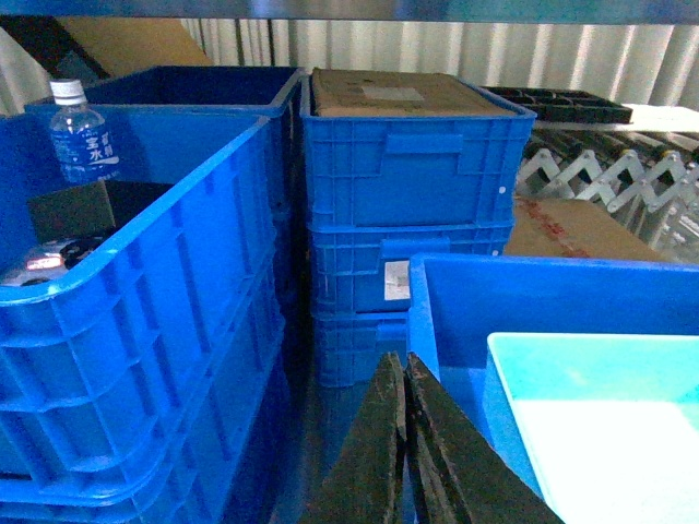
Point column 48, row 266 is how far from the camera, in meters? 0.518
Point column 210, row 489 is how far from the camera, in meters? 0.411
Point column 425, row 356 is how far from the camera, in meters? 0.377
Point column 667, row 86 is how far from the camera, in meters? 1.561
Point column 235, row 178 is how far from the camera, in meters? 0.457
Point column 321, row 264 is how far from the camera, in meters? 0.665
